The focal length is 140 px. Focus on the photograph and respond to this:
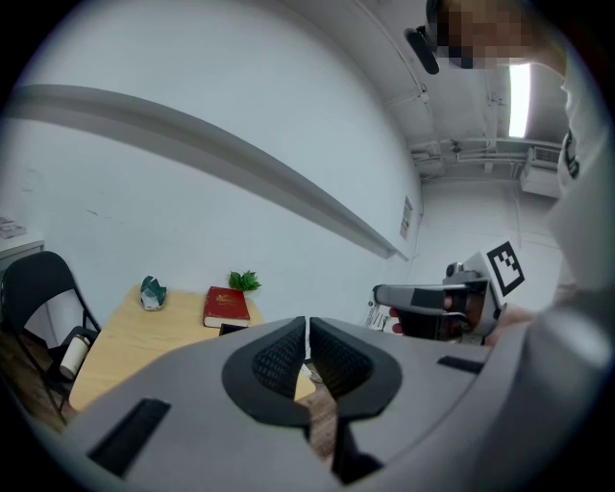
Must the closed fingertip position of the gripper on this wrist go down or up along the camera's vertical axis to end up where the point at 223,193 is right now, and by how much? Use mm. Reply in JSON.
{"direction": "up", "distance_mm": 320}

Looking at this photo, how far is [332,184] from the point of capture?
0.874 m

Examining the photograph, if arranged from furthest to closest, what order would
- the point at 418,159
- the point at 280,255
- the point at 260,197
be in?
1. the point at 418,159
2. the point at 280,255
3. the point at 260,197

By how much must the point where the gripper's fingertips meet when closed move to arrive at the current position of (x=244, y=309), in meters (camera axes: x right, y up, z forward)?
(-0.292, -0.231, 0.476)

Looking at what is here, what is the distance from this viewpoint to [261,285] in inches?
33.91

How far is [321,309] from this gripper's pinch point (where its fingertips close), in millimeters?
1246

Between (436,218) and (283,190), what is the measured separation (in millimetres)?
2879

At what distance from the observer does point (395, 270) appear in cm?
211.4

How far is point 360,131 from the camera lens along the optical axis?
1006mm

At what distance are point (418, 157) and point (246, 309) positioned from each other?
3069 mm

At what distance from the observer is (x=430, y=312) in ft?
0.379

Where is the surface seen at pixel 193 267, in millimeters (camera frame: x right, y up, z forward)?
(-573, -107, 612)

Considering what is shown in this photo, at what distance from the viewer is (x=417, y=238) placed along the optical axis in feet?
7.738

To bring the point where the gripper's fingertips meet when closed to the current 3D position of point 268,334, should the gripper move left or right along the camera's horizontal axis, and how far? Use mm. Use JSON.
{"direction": "left", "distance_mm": 31}

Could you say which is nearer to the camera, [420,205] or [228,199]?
[228,199]

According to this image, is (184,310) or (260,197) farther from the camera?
(260,197)

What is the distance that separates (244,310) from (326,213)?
0.851 meters

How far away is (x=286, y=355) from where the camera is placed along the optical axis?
0.247 feet

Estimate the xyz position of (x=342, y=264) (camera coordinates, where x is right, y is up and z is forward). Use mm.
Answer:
(316, -171, 1313)

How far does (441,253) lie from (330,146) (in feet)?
8.381

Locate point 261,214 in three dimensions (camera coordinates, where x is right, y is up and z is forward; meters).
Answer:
(-0.264, 0.179, 0.793)

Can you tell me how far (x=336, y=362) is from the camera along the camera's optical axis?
2.81 inches

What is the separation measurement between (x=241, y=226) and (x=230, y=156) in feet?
1.240

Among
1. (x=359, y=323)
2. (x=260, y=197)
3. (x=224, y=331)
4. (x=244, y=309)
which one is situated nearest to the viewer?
(x=224, y=331)

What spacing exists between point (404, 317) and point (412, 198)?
2612mm

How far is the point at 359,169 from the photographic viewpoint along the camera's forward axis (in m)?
1.041

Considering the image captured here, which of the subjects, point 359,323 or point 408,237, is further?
point 408,237
